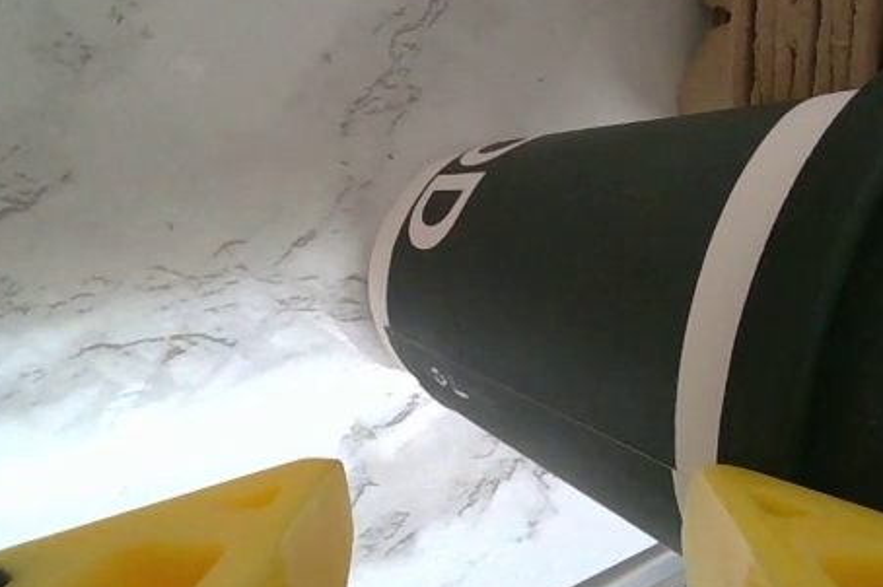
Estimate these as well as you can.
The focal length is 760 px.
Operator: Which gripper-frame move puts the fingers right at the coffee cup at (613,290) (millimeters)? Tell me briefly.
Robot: You'd move 13 mm to the right, 18 mm up and 23 mm forward.
